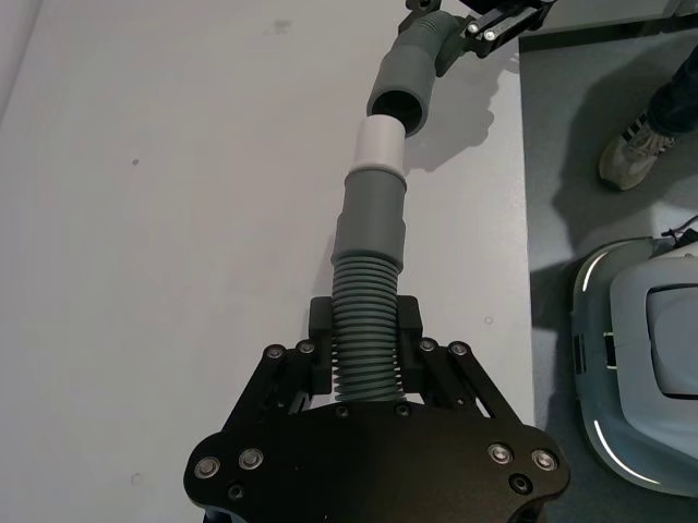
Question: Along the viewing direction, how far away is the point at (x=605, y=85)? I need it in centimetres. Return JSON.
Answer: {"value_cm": 101.9}

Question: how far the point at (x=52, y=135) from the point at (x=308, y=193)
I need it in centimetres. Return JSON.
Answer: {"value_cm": 22.0}

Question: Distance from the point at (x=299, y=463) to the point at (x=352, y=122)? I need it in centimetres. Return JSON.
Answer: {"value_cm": 25.7}

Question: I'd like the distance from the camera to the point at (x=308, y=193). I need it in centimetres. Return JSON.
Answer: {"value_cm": 30.5}

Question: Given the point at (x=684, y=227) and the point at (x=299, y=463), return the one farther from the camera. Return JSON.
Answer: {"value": "point at (x=684, y=227)"}

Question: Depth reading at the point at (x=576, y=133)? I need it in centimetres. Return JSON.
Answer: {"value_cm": 99.6}

